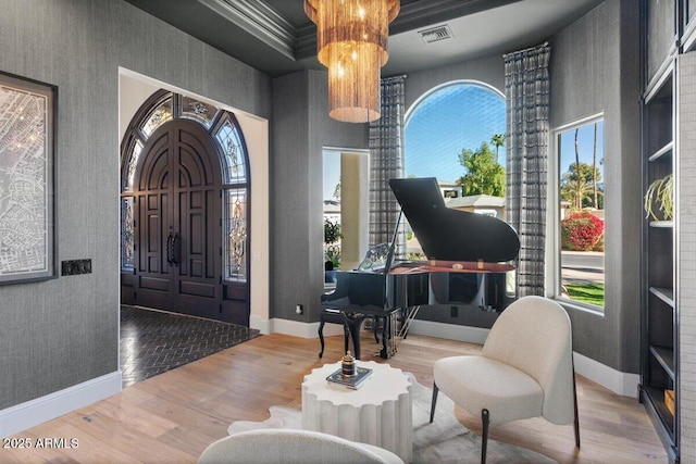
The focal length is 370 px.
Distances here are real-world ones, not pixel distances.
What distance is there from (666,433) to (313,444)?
8.66 ft

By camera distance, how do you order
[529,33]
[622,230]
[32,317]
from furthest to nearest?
[529,33]
[622,230]
[32,317]

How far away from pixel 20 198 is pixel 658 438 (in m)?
4.61

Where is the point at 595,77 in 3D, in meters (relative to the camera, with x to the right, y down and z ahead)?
(2.27, -1.42, 3.44)

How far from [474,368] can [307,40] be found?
3810 mm

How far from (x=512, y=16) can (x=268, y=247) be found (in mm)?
3689

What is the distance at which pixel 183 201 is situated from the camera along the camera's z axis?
19.3 ft

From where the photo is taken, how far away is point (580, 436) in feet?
8.17

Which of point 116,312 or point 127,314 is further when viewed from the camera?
point 127,314

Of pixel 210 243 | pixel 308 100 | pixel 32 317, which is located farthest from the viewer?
pixel 210 243

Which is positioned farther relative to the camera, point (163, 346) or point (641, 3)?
point (163, 346)

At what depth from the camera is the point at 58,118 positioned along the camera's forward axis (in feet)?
9.14

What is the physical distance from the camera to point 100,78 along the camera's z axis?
10.1ft

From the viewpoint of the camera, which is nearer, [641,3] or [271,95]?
[641,3]

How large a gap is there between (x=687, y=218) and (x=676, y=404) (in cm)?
105

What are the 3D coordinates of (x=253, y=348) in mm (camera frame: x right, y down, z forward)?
(-1084, 1340, 4309)

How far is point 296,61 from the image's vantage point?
4438 millimetres

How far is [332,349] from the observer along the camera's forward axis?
4273mm

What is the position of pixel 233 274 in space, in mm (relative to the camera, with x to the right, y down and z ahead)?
(-1658, 613, 5406)

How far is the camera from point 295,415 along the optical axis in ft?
8.96

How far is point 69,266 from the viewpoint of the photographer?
285 cm

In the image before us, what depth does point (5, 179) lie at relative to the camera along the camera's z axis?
2.52 meters

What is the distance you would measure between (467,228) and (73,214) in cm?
334
